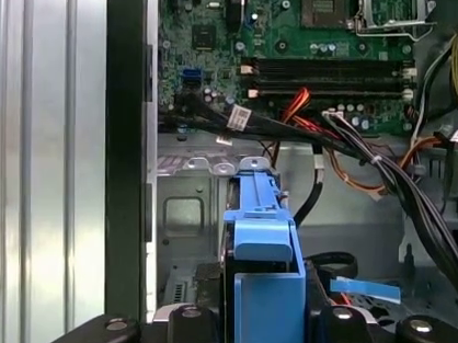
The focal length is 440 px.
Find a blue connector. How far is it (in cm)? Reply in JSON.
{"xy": [364, 287], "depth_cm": 21.6}
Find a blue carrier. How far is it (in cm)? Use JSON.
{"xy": [260, 239], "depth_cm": 12.7}
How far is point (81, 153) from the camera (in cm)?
39.8
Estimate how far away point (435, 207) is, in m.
0.323
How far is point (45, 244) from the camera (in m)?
0.394
